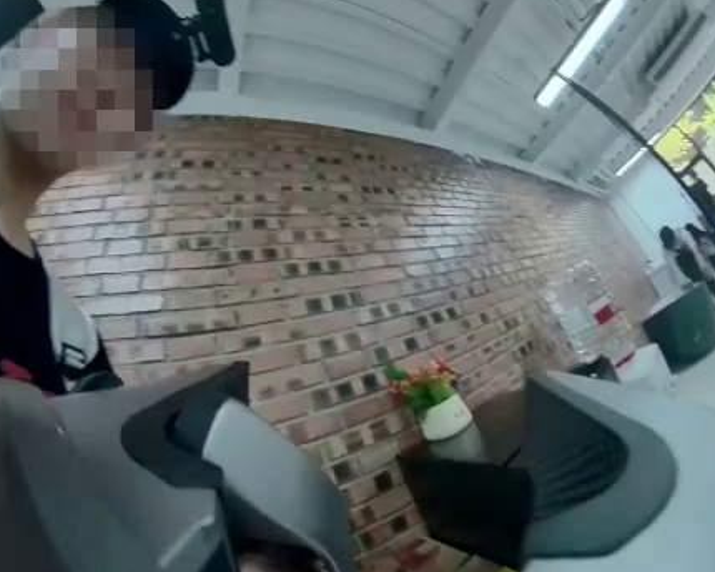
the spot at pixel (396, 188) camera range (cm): 112.4
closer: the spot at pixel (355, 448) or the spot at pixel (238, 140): spot at pixel (355, 448)
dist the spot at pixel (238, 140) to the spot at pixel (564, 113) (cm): 333.3
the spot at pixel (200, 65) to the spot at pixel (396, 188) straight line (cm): 137.0
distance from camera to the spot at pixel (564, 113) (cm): 189.4
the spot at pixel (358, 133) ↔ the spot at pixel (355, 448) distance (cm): 143.6
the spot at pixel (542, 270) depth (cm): 124.2
